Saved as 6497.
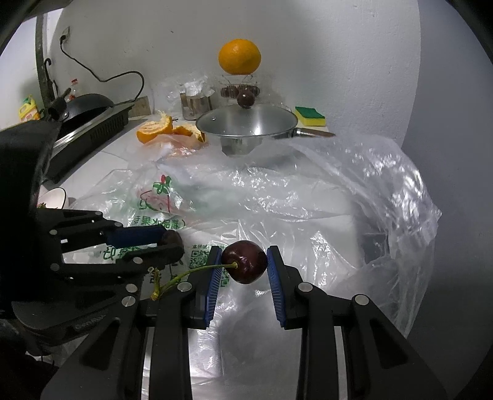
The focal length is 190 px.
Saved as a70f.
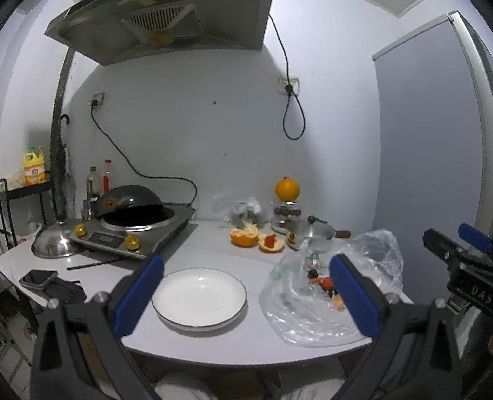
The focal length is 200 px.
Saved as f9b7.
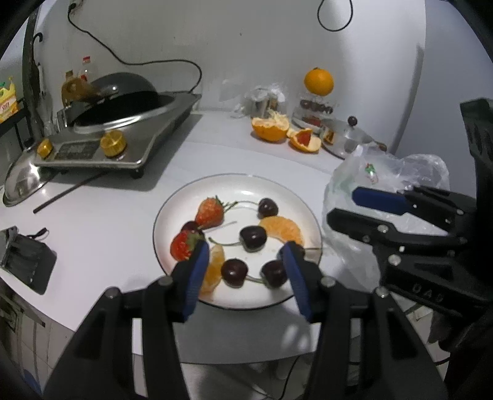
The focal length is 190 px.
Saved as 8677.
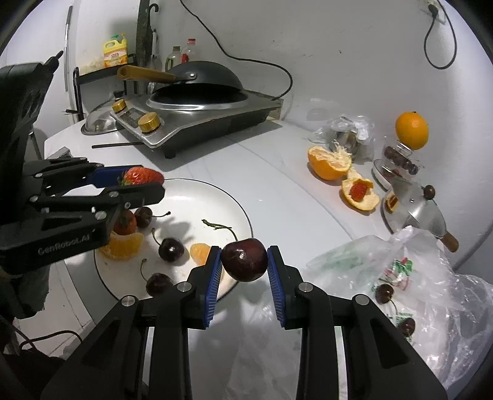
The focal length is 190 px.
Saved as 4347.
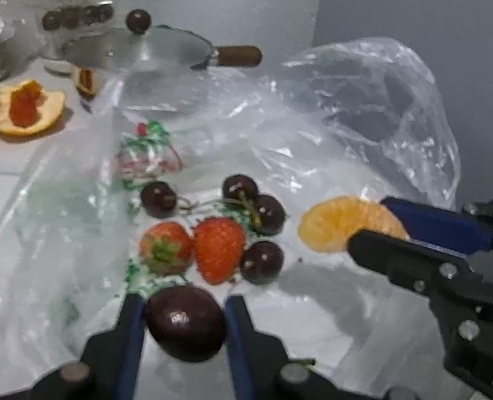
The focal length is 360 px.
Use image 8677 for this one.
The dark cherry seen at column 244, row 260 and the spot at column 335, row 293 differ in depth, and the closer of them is the dark cherry seen at column 244, row 260.
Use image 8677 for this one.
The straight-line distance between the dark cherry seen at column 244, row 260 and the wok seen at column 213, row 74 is 51.2 centimetres.
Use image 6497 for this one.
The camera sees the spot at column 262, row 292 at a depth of 15.4 centimetres.
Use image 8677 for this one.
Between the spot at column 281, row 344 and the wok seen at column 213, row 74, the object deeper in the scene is the wok seen at column 213, row 74.
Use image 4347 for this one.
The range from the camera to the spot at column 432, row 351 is 19.3 centimetres.
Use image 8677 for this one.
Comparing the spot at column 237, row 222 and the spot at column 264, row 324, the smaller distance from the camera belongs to the spot at column 264, row 324.
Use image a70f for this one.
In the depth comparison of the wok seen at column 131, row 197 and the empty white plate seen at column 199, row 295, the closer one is the empty white plate.
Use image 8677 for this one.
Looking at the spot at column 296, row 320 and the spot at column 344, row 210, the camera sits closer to the spot at column 296, row 320.
